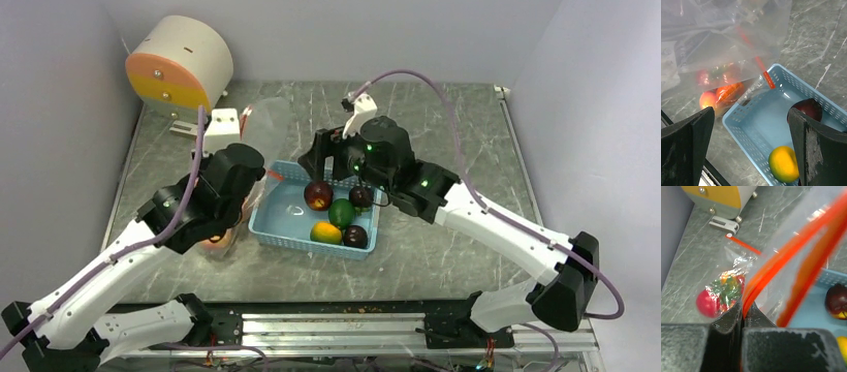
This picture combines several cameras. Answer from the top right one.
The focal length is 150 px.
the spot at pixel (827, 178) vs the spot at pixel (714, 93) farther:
the spot at pixel (714, 93)
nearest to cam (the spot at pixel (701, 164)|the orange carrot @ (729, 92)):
the spot at pixel (701, 164)
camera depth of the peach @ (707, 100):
44 centimeters
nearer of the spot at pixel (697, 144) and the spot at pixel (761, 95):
the spot at pixel (697, 144)
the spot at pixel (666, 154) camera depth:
7 centimeters
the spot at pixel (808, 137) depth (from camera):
10 centimeters
